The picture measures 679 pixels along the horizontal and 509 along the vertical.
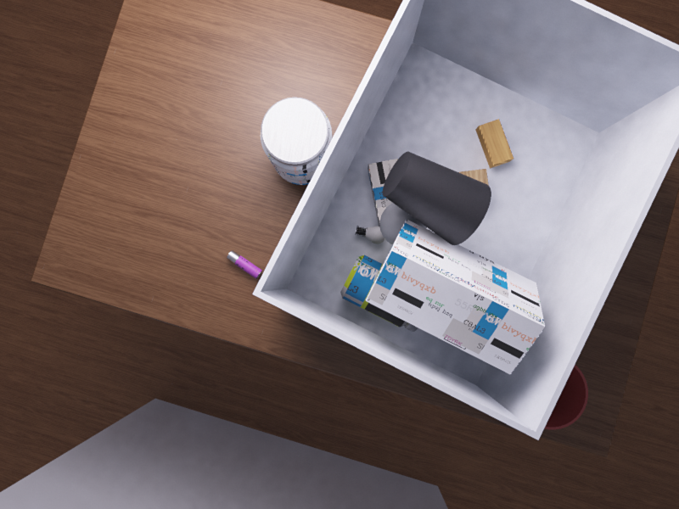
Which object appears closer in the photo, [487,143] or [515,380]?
[515,380]

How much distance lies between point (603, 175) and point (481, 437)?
1046 mm

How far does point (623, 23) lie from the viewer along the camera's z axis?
49.5 cm

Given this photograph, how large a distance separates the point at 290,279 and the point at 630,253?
1.534ft

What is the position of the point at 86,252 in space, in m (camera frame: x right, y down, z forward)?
(-0.352, -0.003, 0.711)

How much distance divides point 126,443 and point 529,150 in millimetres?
1014

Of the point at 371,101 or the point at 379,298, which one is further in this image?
the point at 371,101

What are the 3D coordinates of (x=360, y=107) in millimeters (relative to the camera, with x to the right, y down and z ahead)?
(22, -153, 530)

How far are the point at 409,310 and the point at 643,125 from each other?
34.6 cm

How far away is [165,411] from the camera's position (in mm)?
1398

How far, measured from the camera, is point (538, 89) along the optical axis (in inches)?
26.67

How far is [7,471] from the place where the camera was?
57.81 inches

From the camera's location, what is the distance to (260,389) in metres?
1.472

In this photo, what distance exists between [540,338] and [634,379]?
112.1cm

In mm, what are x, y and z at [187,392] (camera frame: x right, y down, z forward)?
(-441, 399, 1474)

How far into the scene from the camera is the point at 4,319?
1493 millimetres

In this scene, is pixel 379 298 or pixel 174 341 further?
pixel 174 341

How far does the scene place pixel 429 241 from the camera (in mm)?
551

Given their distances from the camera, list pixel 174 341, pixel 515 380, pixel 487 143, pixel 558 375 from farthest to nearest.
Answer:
pixel 174 341, pixel 487 143, pixel 515 380, pixel 558 375

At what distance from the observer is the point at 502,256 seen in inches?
27.57

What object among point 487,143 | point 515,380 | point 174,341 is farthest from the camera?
point 174,341

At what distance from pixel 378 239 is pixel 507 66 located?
0.279 m

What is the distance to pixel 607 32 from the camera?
1.690 feet
